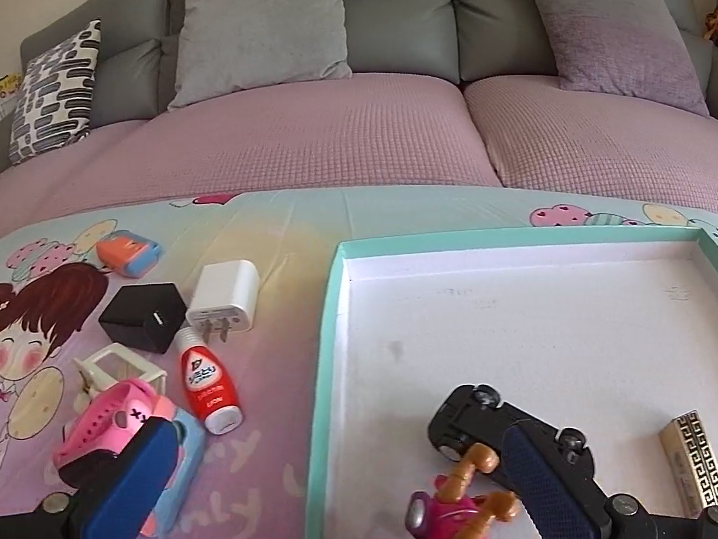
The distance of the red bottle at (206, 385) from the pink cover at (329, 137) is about 0.373 meters.
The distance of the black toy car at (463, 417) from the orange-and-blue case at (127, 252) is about 0.295 meters.
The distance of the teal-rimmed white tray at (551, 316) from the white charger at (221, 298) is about 0.203 meters.
